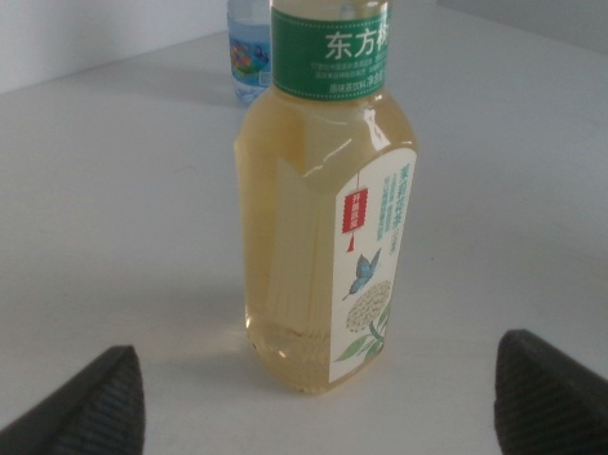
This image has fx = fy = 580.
Input: Determine whether the green label is within 0.05m of the end-effector fingertips.
Output: no
Input: From the camera, how far is the bottle @ (324, 143)? Use a full sentence.
Output: The camera is separated from the bottle @ (324, 143) by 0.199m.
Input: vertical offset, wrist-cam image, gripper line to the bottle @ (324, 143)
Use a full sentence.
Output: To line the gripper up with the bottle @ (324, 143) in its own frame, it must move 0.025m up.
